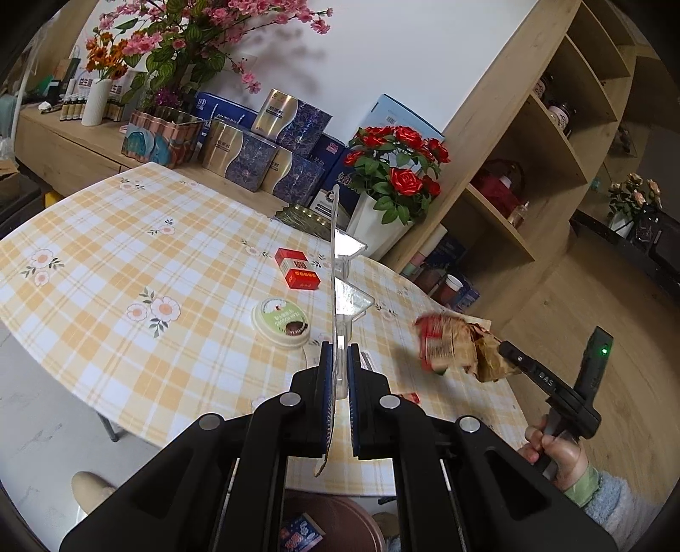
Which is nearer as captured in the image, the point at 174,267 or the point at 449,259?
the point at 174,267

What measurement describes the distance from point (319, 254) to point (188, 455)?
57.2cm

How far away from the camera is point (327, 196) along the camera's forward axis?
880 mm

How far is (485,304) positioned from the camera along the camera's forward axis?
34.21 inches

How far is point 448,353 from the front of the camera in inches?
12.68

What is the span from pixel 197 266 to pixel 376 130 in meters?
0.565

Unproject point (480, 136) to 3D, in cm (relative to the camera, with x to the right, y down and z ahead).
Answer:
(40.6, -41.5, 57.9)

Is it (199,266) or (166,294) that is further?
(199,266)

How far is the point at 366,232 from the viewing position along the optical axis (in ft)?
2.306

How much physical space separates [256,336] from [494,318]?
0.857 metres

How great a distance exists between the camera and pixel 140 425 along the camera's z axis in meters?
0.155

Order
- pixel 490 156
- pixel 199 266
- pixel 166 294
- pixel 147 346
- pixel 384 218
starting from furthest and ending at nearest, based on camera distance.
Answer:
1. pixel 490 156
2. pixel 384 218
3. pixel 199 266
4. pixel 166 294
5. pixel 147 346

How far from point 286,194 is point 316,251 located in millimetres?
332

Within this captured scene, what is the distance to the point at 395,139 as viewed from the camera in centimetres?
56.2

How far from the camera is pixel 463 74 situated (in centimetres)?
67.9

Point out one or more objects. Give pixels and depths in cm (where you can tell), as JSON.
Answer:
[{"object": "round green-lidded cup", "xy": [283, 325], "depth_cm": 34.1}, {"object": "red cigarette box", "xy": [298, 270], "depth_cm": 45.5}, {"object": "brown bin", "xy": [340, 522]}, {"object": "checked table", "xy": [128, 238], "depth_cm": 29.8}, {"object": "clear plastic blister pack", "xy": [344, 272]}]

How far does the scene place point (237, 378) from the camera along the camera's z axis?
260mm

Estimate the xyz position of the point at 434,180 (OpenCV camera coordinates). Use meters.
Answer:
(0.286, -0.303, 0.698)
